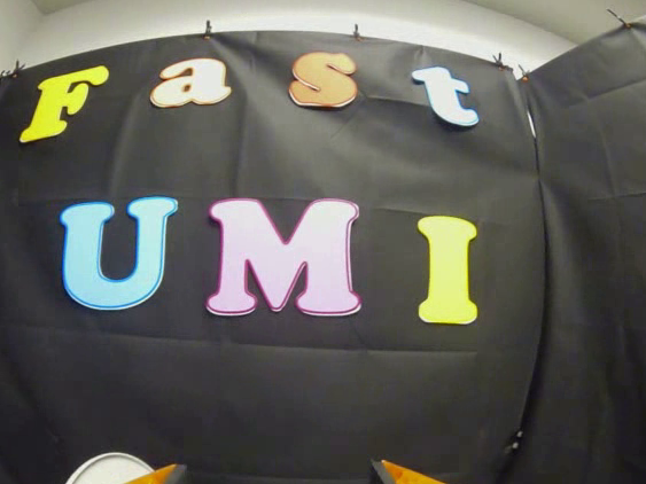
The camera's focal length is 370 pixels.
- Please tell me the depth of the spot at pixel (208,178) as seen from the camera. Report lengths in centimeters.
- around 93.4 centimeters
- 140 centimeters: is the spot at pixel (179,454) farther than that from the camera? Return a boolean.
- false
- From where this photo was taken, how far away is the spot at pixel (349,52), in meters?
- around 1.098 meters
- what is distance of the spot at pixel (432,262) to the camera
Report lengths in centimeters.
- around 92.1 centimeters
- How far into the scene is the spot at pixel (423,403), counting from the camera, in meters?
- around 0.833 meters
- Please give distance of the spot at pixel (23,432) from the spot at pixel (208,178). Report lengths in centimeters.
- around 102.2 centimeters
